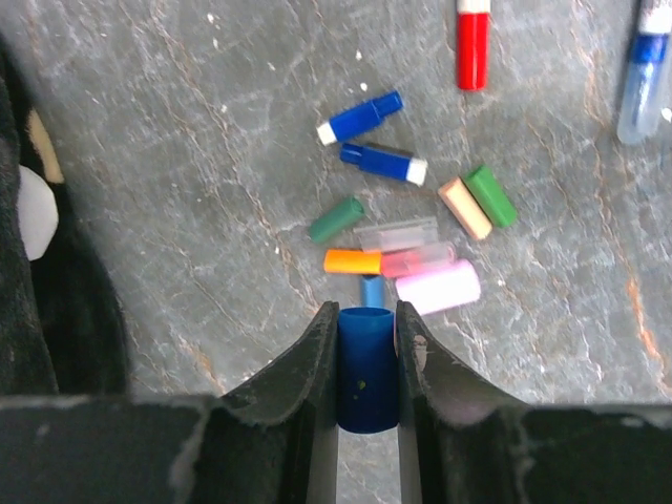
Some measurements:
- Compare point (469, 389) with point (530, 327): which one is closer to the camera?
= point (469, 389)
- is point (213, 20) closer than 0.51 meters to the camera
= Yes.
- Which one's nearer, point (230, 171) or point (438, 373)?
= point (438, 373)
- How long would a straight line from point (208, 102) to point (469, 389) be (meters)?
= 0.203
- Find the depth of point (208, 102). [meters]
= 0.233
